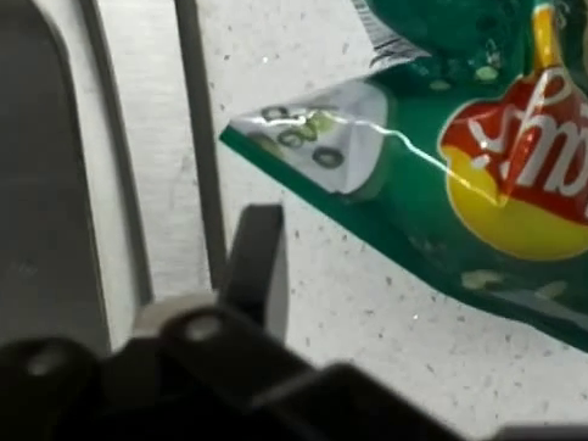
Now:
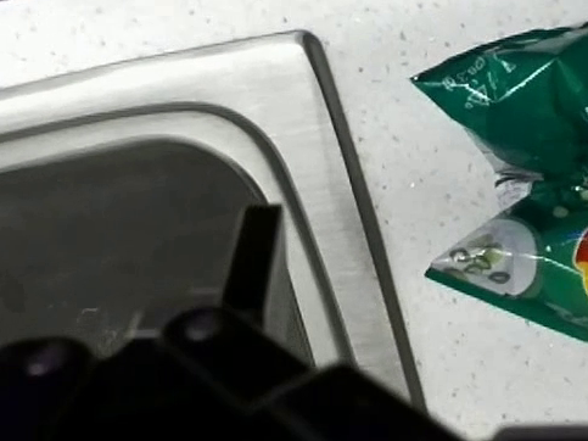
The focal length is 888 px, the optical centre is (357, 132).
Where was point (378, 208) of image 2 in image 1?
[213, 88]
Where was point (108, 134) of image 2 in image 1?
out of view
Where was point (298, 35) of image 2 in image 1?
out of view
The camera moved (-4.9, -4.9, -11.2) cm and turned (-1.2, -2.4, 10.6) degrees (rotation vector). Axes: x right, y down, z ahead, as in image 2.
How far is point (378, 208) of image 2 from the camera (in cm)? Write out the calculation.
Match in image 1: (213, 88)
Lens distortion: small
Without the rotation = (213, 88) rotated by (1.2, 2.4, -10.6) degrees = (243, 93)
Disparity in x = 243 − 378 = -135 px
Pixels from centre = 243 − 357 = -114 px
Depth = (focal length × move right − pixels from centre × move ahead) / disparity = (888 × (-4.9) − (-114) × (-11.2)) / (-135) = (-4351.2 − 1276.8) / (-135) = -5628 / (-135) = 41.7 cm
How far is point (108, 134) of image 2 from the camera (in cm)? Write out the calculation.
Match in image 1: out of view, so can't triangulate
Estimated depth ≈ 42.4 cm
